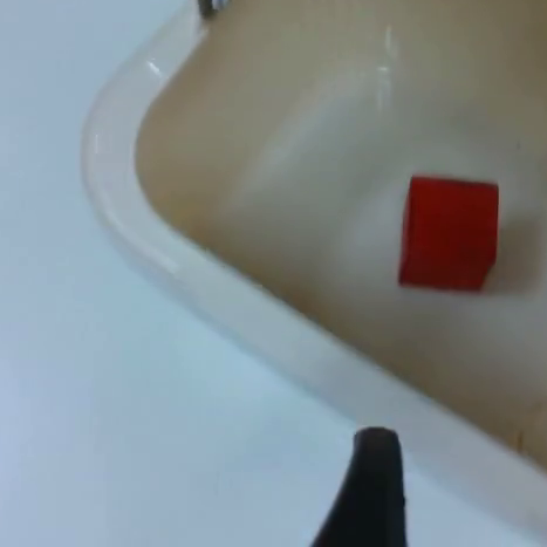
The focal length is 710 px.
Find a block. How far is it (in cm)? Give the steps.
Position in the image: (449, 231)
Opposite edges: (444, 291), (455, 179)
Size in the image = √((455 - 444)² + (291 - 179)²) = 113 px
Physical size ≈ 6.5 cm
Depth = focal length · physical size / size in the image = 710 · 6.5 / 113 = 40.8 cm
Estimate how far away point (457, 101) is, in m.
0.448
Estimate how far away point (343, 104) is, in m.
0.463
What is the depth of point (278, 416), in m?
0.397
